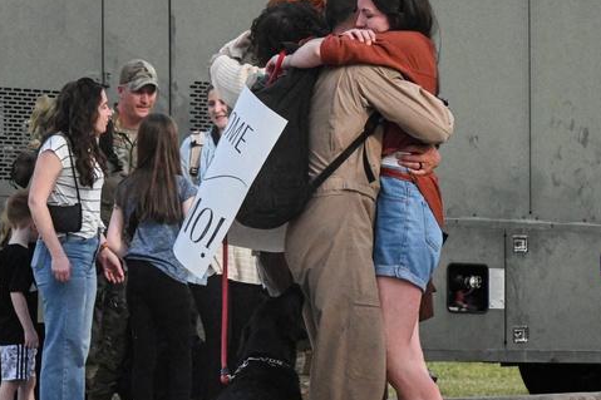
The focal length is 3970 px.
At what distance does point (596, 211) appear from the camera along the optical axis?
24.5 meters

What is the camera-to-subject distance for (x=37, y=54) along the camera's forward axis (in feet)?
68.0

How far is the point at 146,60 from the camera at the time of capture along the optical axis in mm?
21325

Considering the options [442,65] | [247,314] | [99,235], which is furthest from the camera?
[442,65]

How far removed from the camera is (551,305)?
23.8 meters

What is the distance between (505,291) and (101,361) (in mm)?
3685

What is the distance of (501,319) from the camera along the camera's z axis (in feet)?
77.1

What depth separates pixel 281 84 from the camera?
12425 mm

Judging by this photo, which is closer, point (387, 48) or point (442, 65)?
point (387, 48)

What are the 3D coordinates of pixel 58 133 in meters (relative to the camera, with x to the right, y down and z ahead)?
(-1.13, -0.31, 18.45)

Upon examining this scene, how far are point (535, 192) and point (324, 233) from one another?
11974 mm

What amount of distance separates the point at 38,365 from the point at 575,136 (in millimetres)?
4910

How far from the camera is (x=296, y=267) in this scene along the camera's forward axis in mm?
12343

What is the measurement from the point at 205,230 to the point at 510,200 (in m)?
11.5

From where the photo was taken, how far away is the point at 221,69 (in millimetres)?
13623

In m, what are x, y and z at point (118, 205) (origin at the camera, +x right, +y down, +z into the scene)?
(-0.86, 0.02, 18.76)

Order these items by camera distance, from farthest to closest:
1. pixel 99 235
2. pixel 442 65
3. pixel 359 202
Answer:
pixel 442 65, pixel 99 235, pixel 359 202

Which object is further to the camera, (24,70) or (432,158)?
(24,70)

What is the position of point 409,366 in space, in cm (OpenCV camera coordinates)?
(34, 52, 1234)

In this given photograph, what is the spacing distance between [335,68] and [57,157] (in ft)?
19.8

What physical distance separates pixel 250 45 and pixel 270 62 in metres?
0.67

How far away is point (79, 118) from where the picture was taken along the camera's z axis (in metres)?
18.4
